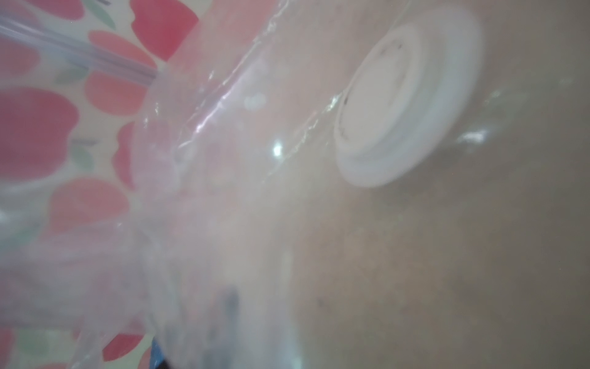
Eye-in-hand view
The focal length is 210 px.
(1) Between the surface at x=239, y=289 and the surface at x=126, y=53, which is further from where the shot was taken?
Options: the surface at x=239, y=289 | the surface at x=126, y=53
Solution: the surface at x=126, y=53
(2) Identify whichever of the surface at x=225, y=346 and the surface at x=66, y=146 lies farther from the camera.
Options: the surface at x=66, y=146 | the surface at x=225, y=346
Solution: the surface at x=66, y=146
(3) Give me the depth of the surface at x=146, y=61.
Options: 249.6 cm | 548.9 cm | 113.5 cm | 51.6 cm
Solution: 51.6 cm
(4) is the camera less than 20 cm away from the surface at x=101, y=71
Options: No | Yes
Solution: No
(5) Distance, the surface at x=127, y=66 to the surface at x=66, y=146?
Options: 37.1 cm | 13.4 cm | 22.3 cm
Solution: 22.3 cm
